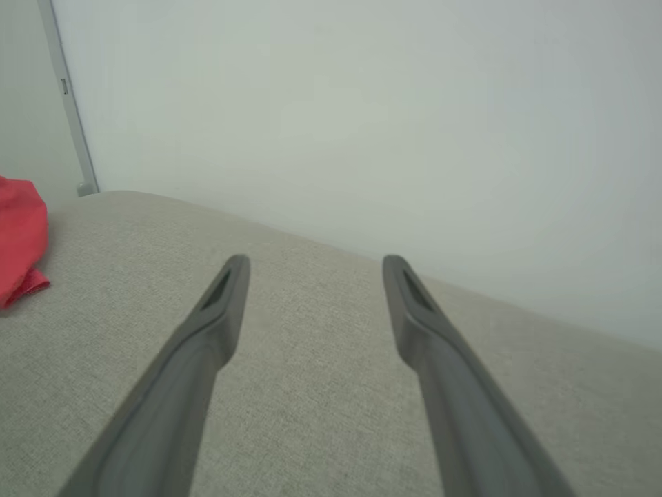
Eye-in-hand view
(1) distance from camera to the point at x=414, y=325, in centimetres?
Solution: ~8.2 centimetres.
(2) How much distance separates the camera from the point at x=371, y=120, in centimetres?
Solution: ~53.8 centimetres.
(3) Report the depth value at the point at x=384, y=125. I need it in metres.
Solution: ~0.533 metres.
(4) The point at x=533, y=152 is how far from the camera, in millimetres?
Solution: ~467 millimetres.
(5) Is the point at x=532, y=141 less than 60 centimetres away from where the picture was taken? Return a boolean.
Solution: True
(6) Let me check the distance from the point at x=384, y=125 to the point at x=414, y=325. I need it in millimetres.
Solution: ~502 millimetres.
